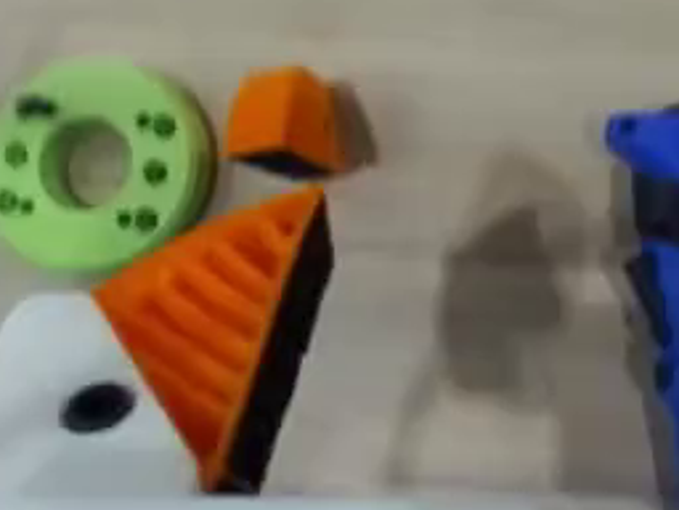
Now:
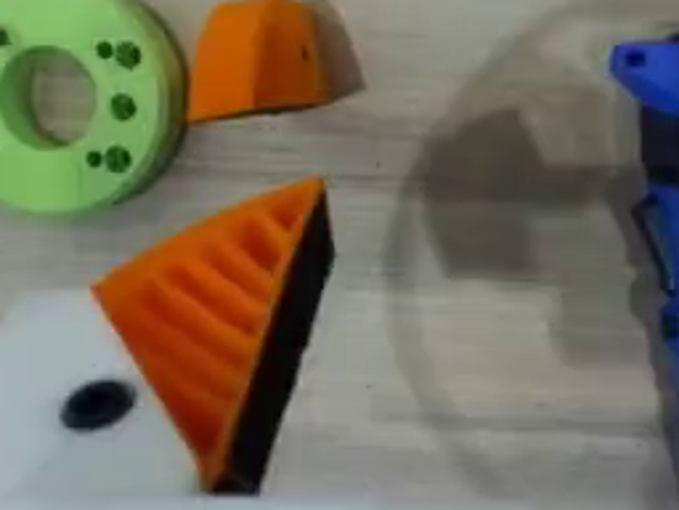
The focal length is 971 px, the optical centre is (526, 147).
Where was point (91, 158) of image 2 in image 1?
[121, 219]
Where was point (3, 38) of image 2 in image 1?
[50, 109]
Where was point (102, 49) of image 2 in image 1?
[140, 118]
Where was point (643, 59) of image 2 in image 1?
[635, 127]
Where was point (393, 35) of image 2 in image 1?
[408, 116]
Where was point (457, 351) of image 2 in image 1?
[458, 418]
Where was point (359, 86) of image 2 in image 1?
[374, 161]
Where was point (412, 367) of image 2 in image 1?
[414, 434]
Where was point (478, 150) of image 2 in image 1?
[483, 221]
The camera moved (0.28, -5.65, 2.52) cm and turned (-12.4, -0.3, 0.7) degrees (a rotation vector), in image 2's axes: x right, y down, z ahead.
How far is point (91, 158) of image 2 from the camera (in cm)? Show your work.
Same point in image 1: (121, 219)
Lens distortion: small
With the camera's turn undone = (121, 219) rotated by (12.4, 0.3, -0.7) degrees = (124, 13)
Parallax in y = 13 - 158 = -145 px
Pixels from centre = 13 - 147 = -134 px
Depth = (focal length × move down - pixels from centre × move ahead) / parallax = (971 × (-5.65) - (-134) × 2.52) / (-145) = (-5486.15 - (-337.68)) / (-145) = -5148.47 / (-145) = 35.5 cm
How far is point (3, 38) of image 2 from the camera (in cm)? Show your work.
Same point in image 1: (50, 109)
Lens distortion: small
With the camera's turn undone = (50, 109) rotated by (12.4, 0.3, -0.7) degrees = (39, -100)
Parallax in y = -100 - 38 = -138 px
Pixels from centre = -100 - 147 = -247 px
Depth = (focal length × move down - pixels from centre × move ahead) / parallax = (971 × (-5.65) - (-247) × 2.52) / (-138) = (-5486.15 - (-622.44)) / (-138) = -4863.71 / (-138) = 35.2 cm
